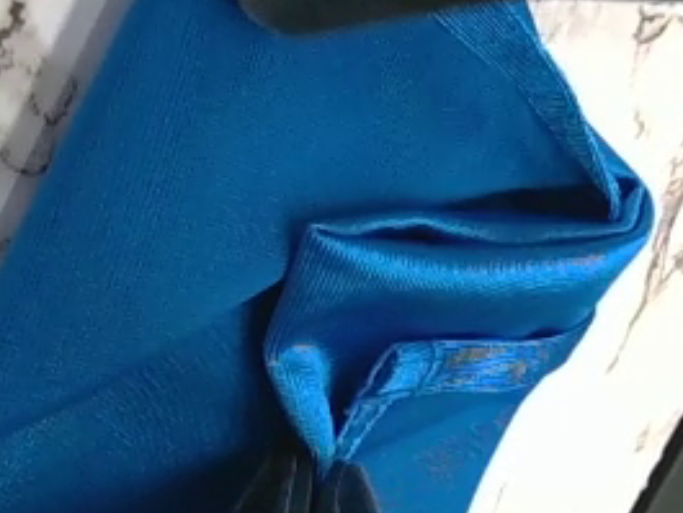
Q: The point at x=9, y=277: less than 50 mm from camera?
A: no
Q: How far back from the lens is the point at x=524, y=328 (millimeters)?
A: 155
Q: Estimate the camera's range to the point at x=524, y=166. Measure in millimeters.
A: 145
